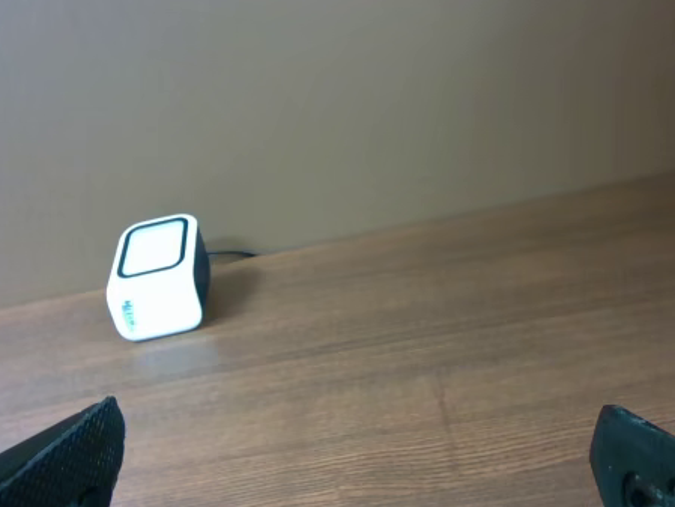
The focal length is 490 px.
In the real scene, point column 603, row 361 and point column 266, row 480 are separated by 0.251 metres, point to point.
Seen from the camera, point column 603, row 361 lies at a depth of 0.347 metres.
Given point column 332, row 53 and point column 266, row 480, the farther one from the lens is point column 332, row 53.
The range from the camera to point column 134, row 185 is 0.596 metres.
Along the camera's viewing axis, point column 402, row 400 is 0.356 metres out.
The distance from the camera to point column 93, row 364 is 0.487 metres.
Looking through the camera, point column 266, row 175 is about 0.598 metres away.
